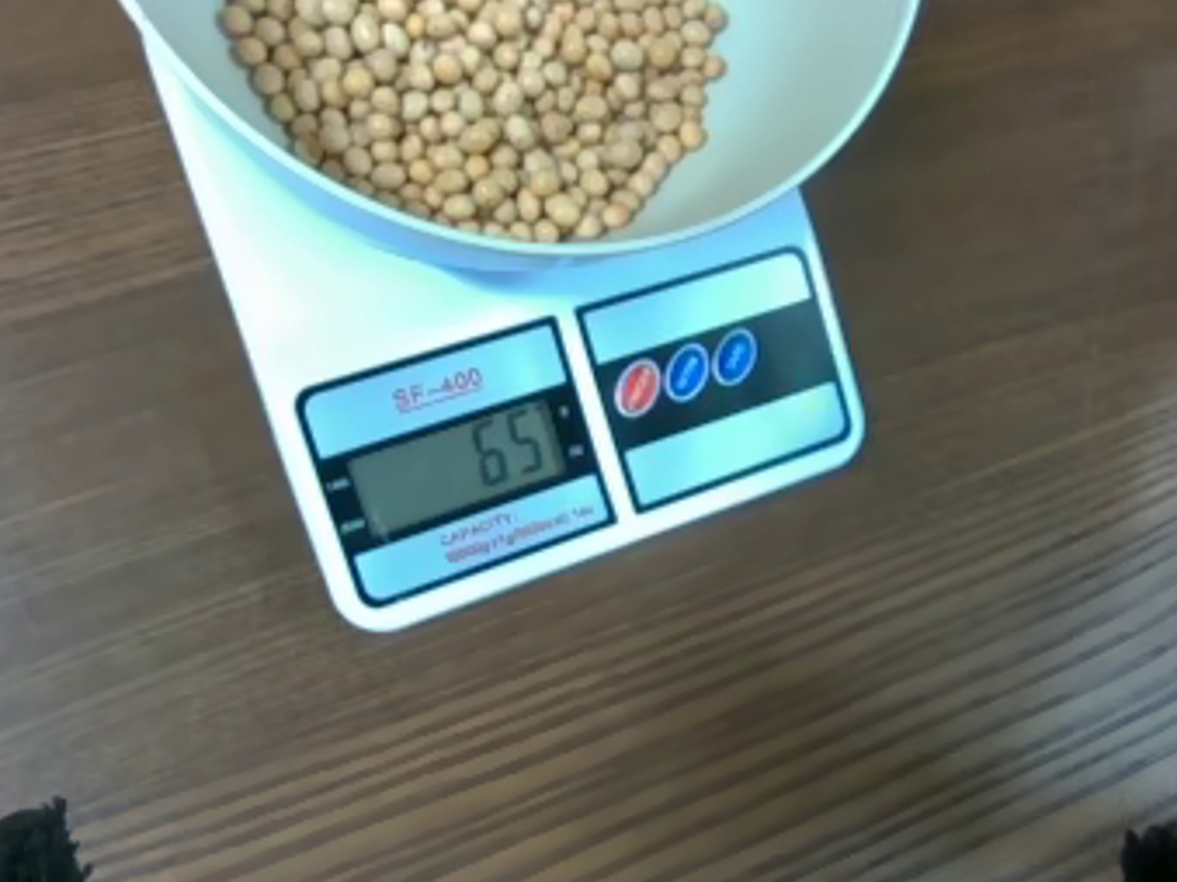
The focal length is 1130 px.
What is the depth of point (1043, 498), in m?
0.35
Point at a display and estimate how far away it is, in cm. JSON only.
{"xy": [470, 463], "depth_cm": 28.2}
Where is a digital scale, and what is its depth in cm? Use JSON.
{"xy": [532, 414], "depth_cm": 28.7}
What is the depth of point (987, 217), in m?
0.35
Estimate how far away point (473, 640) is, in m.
0.29
